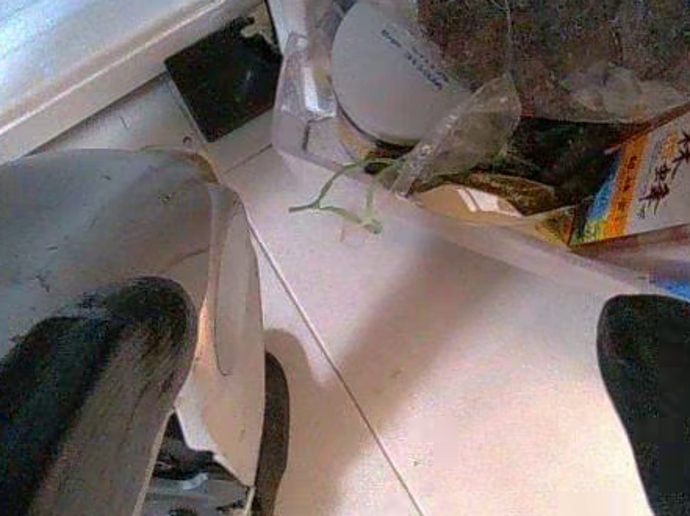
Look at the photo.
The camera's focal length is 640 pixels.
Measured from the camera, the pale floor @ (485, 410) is 55.7 cm away.
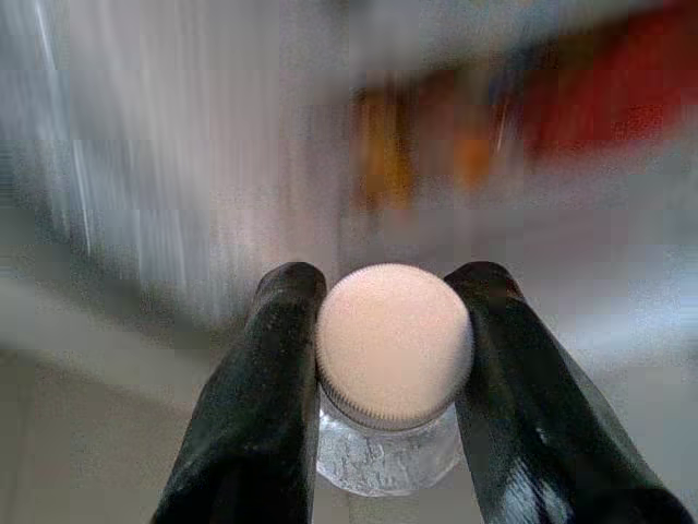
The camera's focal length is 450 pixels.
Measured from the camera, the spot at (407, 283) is 8.2 cm away.
